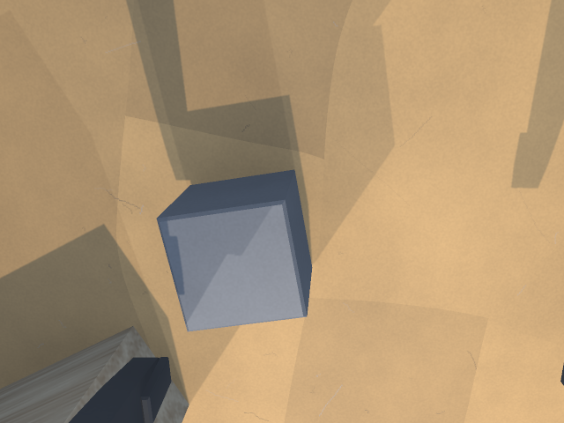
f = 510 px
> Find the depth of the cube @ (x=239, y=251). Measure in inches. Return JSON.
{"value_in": 5.0}
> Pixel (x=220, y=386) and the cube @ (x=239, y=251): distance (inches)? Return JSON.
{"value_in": 2.9}
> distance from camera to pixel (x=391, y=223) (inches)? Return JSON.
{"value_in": 6.0}
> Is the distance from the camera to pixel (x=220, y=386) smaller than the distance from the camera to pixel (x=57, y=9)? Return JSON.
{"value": false}
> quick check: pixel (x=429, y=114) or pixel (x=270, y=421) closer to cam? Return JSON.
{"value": "pixel (x=429, y=114)"}
